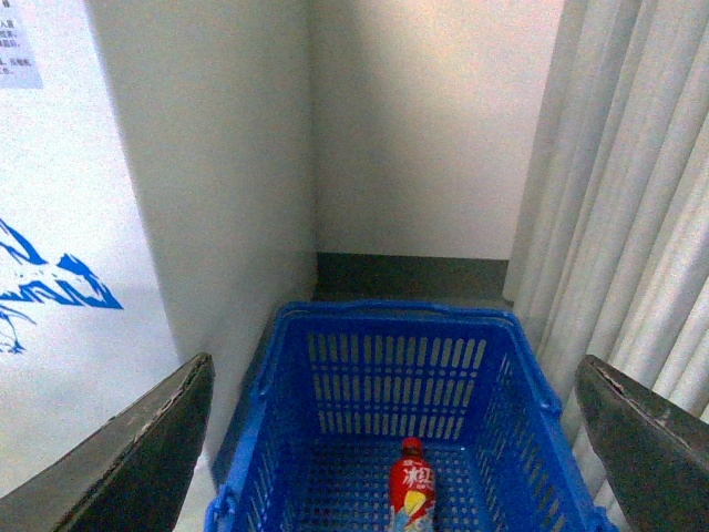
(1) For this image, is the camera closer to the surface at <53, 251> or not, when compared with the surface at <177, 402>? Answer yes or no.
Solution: no
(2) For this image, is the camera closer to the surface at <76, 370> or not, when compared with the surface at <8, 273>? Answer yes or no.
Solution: no
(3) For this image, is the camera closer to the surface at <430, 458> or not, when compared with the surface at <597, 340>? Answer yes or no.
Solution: no
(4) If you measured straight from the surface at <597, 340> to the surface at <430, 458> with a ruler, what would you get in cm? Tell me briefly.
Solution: Estimated: 30.6 centimeters.
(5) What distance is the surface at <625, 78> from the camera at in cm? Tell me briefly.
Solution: Close to 46.0 centimeters.
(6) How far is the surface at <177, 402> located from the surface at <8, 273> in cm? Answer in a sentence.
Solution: That's roughly 33.5 centimeters.
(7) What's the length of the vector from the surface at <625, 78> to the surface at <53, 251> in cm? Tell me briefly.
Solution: Around 55.5 centimeters, point to point.
